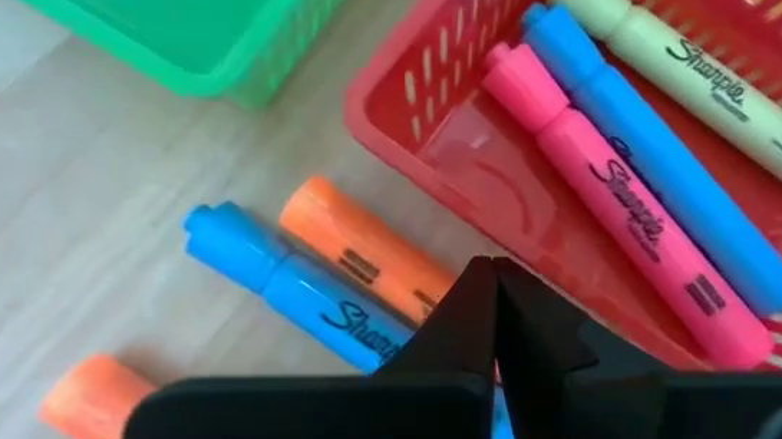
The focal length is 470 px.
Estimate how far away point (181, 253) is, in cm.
13.8
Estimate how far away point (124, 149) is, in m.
0.138
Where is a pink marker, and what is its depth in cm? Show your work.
Location: (723, 324)
Opposite edges: (604, 225), (647, 189)
Apparent span = √((647 - 604)² + (225 - 189)²) = 56 px
Actual span ≈ 1.6 cm
Distance = focal length · actual span / apparent span = 470 · 1.6 / 56 = 13.4 cm
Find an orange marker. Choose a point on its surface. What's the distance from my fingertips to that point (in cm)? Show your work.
Where the fingertips would meet: pixel (486, 273), depth ≈ 11.0 cm
Orange marker: pixel (347, 235), depth ≈ 12.9 cm
Forward = object depth - fingertip depth = 12.9 - 11.0 = 1.9 cm
Right of the fingertips ≈ -3.6 cm
Down from the fingertips ≈ -0.7 cm
Total distance = √(forward² + right² + down²) = √(1.9² + (-3.6)² + (-0.7)²) = 4.1 cm
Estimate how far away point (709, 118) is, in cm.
15.0
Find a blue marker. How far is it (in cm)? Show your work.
Location: (752, 267)
Opposite edges: (641, 174), (680, 140)
Apparent span = √((680 - 641)² + (174 - 140)²) = 52 px
Actual span ≈ 1.5 cm
Distance = focal length · actual span / apparent span = 470 · 1.5 / 52 = 13.6 cm
